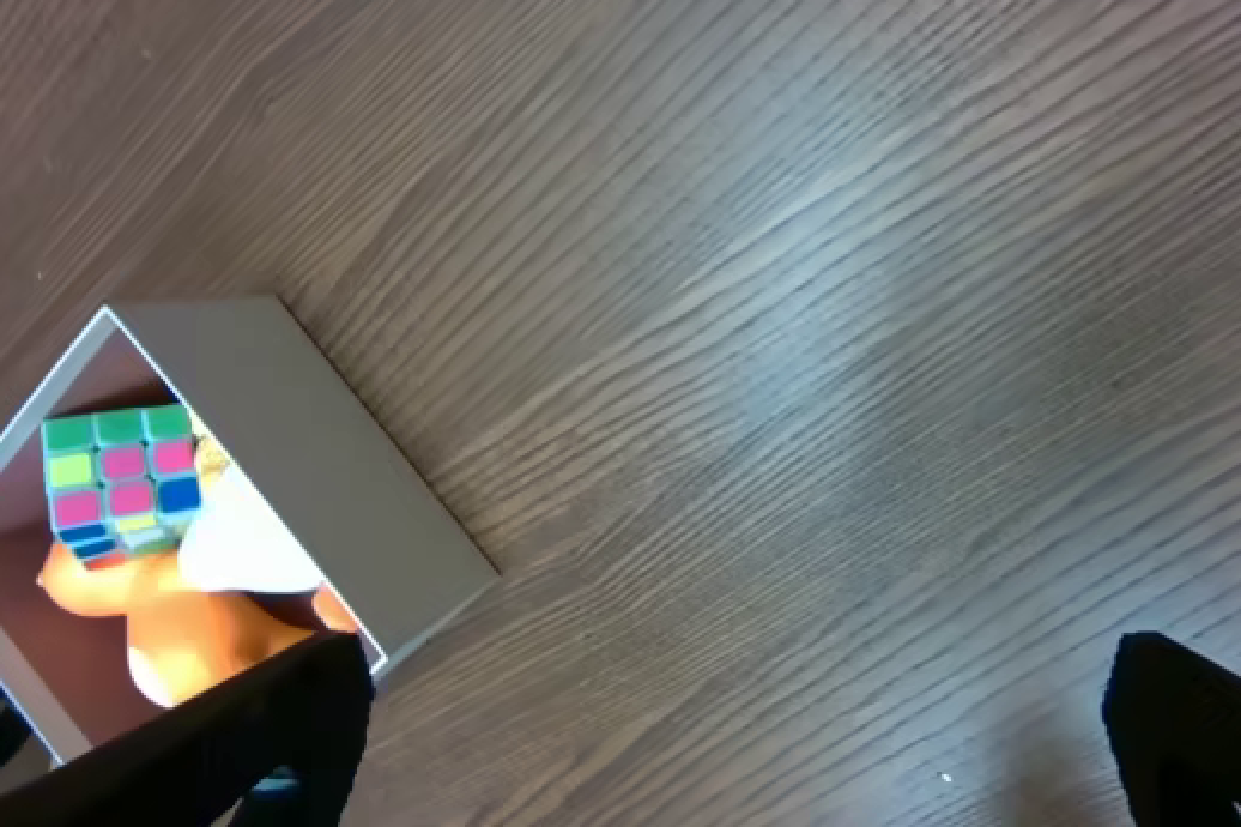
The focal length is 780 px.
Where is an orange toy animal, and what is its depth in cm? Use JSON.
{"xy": [202, 636], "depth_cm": 37.2}
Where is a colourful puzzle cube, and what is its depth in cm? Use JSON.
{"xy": [123, 487], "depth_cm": 36.5}
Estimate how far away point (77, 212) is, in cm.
43.0
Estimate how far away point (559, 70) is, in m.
0.352
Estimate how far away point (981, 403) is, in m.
0.331
